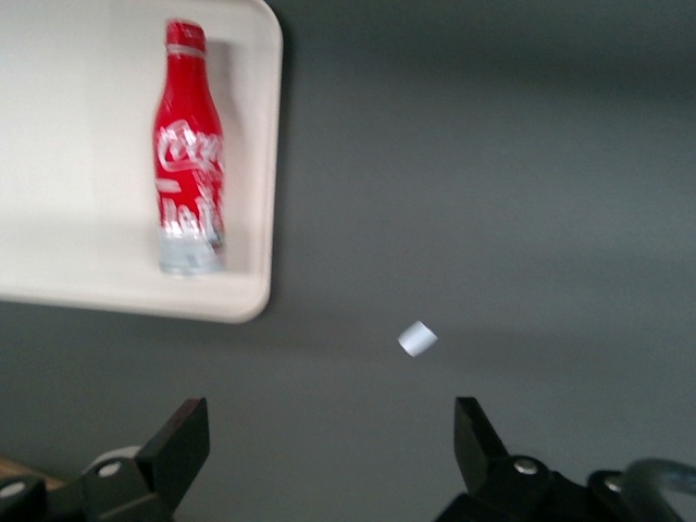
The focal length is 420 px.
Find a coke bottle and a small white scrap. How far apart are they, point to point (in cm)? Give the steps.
Coke bottle: at (187, 136), depth ≈ 30.6 cm
Small white scrap: at (417, 337), depth ≈ 38.8 cm
Gap in the image plane ≈ 24.3 cm
Depth gap = 38.8 - 30.6 = 8.2 cm
Straight-line distance = √(gap in the image plane² + depth gap²) = √(24.3² + 8.2²) = 25.6 cm
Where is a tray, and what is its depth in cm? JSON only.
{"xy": [83, 60], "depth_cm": 33.9}
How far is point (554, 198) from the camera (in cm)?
36.3
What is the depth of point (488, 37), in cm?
33.6
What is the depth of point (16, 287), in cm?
37.7
